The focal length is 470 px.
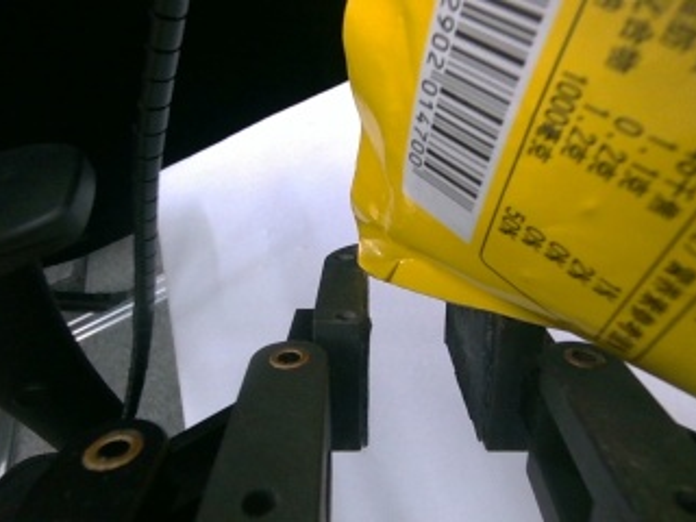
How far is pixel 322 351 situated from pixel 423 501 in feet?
0.446

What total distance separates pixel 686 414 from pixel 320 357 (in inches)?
6.71

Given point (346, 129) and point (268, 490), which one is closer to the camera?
point (268, 490)

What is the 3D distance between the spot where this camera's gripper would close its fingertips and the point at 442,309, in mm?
125

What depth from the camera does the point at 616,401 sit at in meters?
0.064

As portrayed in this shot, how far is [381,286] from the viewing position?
9.87 inches

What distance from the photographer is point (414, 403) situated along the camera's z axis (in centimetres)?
20.7

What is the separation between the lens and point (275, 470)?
54 millimetres

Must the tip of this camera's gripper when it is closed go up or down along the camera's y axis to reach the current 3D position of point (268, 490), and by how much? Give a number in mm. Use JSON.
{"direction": "down", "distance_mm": 18}

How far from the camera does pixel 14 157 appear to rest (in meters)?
0.268

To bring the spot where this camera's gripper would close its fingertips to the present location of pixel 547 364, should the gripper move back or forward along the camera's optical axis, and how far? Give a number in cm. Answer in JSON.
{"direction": "back", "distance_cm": 3.9}

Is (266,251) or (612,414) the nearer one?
(612,414)

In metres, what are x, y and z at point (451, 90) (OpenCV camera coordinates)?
(0.013, -0.021, 0.058)

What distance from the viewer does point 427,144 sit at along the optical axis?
63 millimetres

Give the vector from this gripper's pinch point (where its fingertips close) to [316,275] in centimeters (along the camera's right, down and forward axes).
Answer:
(-3.2, 0.2, 15.7)

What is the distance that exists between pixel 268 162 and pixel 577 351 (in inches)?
11.78

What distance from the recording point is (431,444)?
19.4cm

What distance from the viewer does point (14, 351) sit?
30.7 cm

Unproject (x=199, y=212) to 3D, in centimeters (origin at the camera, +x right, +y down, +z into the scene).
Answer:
(-10.4, -3.4, 33.7)

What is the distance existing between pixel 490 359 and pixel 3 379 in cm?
35.0

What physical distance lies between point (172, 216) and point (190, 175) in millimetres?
41

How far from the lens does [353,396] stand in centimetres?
8.3

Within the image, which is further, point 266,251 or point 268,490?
point 266,251

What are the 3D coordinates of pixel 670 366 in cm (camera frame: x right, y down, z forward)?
(4.6, 1.5, 6.4)

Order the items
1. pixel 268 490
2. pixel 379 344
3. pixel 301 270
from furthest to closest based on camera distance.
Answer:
pixel 301 270, pixel 379 344, pixel 268 490

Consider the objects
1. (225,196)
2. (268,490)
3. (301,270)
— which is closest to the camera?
(268,490)
